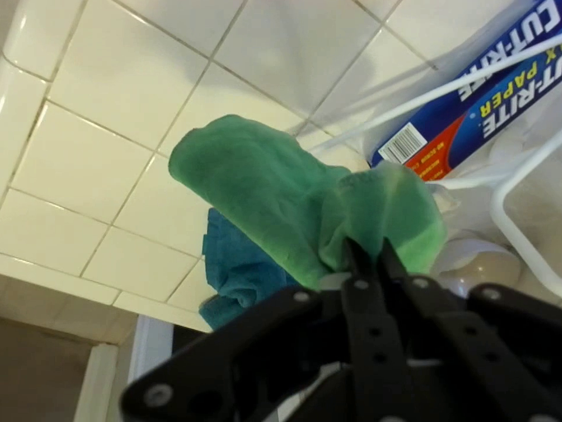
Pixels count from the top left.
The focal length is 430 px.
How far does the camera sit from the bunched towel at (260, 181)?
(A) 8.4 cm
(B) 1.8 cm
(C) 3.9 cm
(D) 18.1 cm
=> (D)
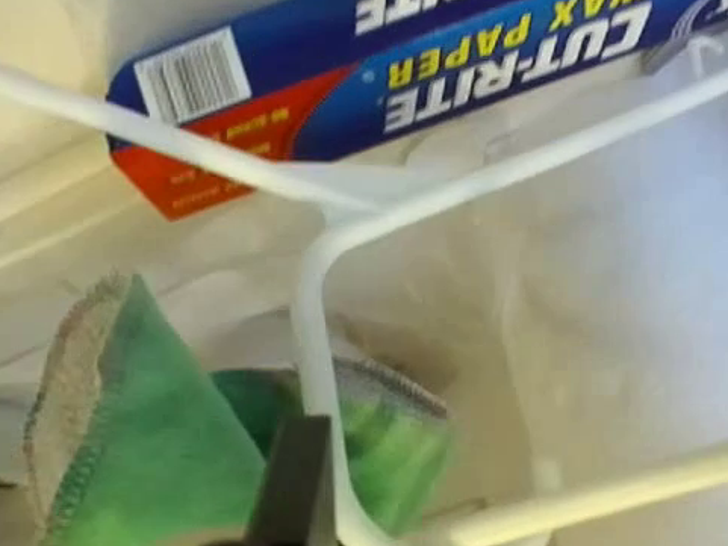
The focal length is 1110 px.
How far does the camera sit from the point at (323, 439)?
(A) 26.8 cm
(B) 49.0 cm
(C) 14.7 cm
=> (C)
